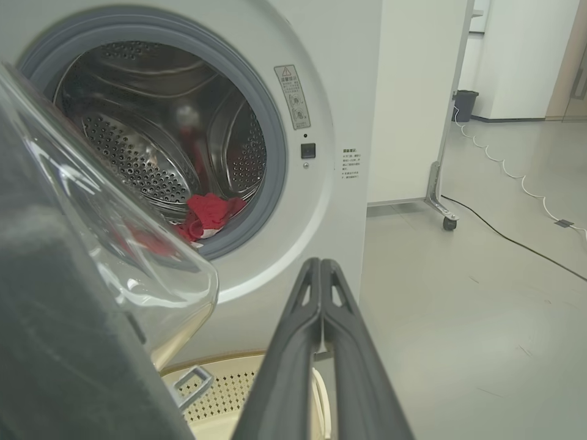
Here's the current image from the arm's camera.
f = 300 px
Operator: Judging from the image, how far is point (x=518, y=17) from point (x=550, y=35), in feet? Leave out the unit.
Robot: 1.2
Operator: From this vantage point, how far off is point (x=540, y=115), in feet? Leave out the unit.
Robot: 8.7
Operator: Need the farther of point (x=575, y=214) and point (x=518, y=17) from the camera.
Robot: point (x=518, y=17)
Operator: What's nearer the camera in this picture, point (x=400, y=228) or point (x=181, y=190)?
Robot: point (x=181, y=190)
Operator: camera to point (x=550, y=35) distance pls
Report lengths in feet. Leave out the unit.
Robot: 7.6
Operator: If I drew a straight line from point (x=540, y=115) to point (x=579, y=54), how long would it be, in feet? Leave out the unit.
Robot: 1.9
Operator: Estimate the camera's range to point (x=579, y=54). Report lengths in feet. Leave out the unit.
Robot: 8.0
